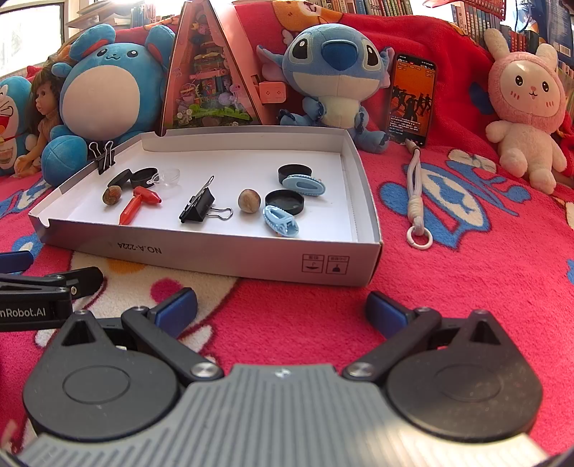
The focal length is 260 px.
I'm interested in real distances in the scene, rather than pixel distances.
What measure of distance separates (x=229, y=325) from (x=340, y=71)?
0.320 m

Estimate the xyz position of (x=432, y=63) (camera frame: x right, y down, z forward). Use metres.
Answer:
(0.258, -0.285, 0.346)

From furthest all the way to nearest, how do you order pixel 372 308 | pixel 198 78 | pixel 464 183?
pixel 198 78, pixel 464 183, pixel 372 308

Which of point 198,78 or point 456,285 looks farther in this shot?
point 198,78

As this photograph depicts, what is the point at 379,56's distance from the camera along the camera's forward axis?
31.1 centimetres

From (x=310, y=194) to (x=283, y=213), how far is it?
52mm

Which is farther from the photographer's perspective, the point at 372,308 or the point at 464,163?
the point at 464,163

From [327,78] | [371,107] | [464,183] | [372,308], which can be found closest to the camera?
[372,308]

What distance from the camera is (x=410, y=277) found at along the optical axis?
0.542 feet

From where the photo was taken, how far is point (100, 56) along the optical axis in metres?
0.288

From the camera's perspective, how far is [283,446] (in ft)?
0.113

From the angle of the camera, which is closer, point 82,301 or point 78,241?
point 82,301

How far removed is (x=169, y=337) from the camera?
0.224 ft

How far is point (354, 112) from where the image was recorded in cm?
34.1

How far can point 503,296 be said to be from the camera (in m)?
0.141

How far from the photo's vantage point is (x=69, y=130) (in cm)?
32.4

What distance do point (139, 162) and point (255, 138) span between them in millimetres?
166

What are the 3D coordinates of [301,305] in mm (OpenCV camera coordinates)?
(11, 44, 151)

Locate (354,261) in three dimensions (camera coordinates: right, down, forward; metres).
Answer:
(0.040, 0.018, 0.145)

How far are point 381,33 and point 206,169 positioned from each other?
1.281 ft

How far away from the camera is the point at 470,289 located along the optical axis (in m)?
0.151

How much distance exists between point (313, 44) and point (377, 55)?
0.318 ft

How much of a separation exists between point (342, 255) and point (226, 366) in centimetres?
8.5
